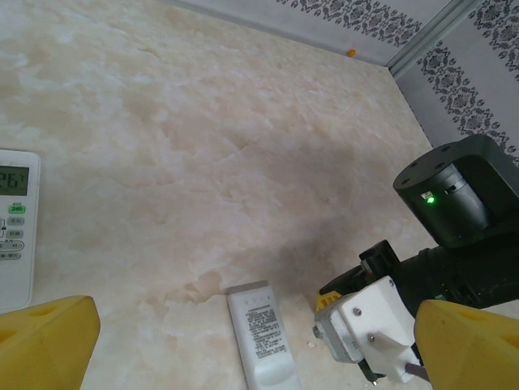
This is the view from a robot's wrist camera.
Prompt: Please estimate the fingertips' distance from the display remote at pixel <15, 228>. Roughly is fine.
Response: The display remote at pixel <15, 228> is located 0.23 m from the end effector's fingertips.

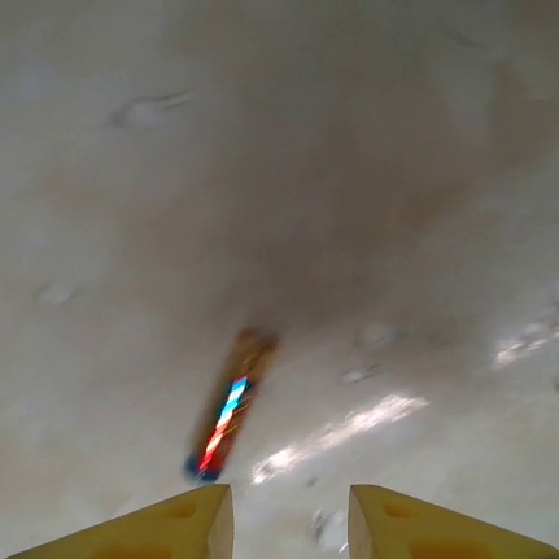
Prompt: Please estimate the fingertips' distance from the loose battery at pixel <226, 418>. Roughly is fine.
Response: The loose battery at pixel <226, 418> is located 0.04 m from the end effector's fingertips.

